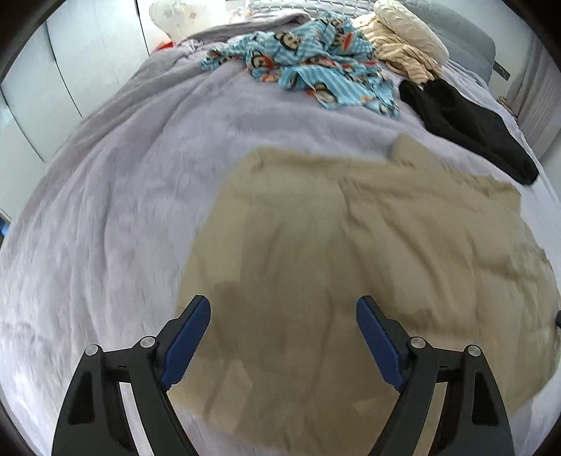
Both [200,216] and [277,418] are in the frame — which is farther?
[200,216]

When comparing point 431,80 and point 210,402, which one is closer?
point 210,402

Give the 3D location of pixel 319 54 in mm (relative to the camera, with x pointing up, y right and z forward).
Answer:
(419, 89, 357)

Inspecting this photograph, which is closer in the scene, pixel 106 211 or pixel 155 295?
pixel 155 295

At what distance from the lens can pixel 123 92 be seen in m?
0.361

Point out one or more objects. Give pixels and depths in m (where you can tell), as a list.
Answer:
- tan garment [350, 253]: 0.174 m
- lavender bedspread [123, 196]: 0.238 m
- black garment [466, 129]

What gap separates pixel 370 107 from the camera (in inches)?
13.06

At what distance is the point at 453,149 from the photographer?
28.8 centimetres

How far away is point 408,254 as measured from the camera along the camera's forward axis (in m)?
0.165

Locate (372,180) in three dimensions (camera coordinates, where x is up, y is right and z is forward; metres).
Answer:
(0.060, 0.093, 0.202)

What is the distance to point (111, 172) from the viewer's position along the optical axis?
9.72 inches

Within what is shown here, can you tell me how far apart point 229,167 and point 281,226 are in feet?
0.419

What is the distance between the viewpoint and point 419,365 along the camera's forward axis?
5.6 centimetres

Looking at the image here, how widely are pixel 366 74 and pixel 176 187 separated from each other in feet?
1.476

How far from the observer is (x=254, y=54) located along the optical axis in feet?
1.192

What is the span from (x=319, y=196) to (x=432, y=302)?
0.463ft

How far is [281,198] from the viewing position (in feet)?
0.664

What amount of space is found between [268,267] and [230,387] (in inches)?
4.03
